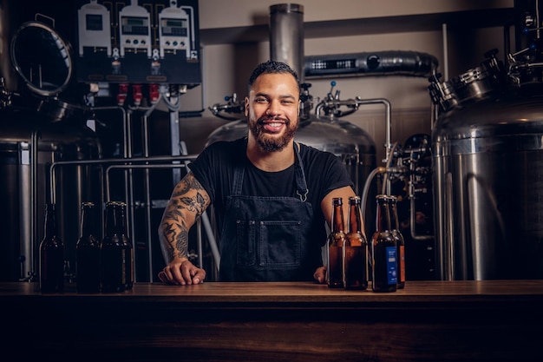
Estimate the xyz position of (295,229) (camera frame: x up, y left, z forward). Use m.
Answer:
(-0.20, -0.10, 2.69)

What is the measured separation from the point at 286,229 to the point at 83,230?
3.04 feet

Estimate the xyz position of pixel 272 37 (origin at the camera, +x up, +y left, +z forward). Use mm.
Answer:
(1104, -10, 5031)

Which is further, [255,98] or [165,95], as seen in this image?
[165,95]

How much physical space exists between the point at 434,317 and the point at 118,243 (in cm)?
96

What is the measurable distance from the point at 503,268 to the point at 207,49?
3.45 m

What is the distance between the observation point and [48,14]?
5.29m

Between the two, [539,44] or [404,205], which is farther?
[404,205]

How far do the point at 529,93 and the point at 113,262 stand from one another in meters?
2.58

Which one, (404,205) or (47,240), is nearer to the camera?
(47,240)

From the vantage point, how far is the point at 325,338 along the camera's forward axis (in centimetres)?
180

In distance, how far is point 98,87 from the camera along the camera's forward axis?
4.84 m

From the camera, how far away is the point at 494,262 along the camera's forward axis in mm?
3625

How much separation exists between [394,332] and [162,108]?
442cm

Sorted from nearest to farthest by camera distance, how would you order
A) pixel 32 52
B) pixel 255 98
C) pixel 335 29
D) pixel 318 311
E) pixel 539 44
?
pixel 318 311 → pixel 255 98 → pixel 539 44 → pixel 32 52 → pixel 335 29

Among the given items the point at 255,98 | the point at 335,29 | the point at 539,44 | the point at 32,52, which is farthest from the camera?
the point at 335,29

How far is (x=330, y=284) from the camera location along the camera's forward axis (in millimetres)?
1997

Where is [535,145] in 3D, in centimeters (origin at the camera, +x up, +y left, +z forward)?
(19, -140, 347)

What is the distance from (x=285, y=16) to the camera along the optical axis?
16.4 ft

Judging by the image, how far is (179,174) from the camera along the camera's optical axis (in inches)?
199

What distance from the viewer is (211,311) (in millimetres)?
1838

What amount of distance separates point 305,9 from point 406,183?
1.62 m

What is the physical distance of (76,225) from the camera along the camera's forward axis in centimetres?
448
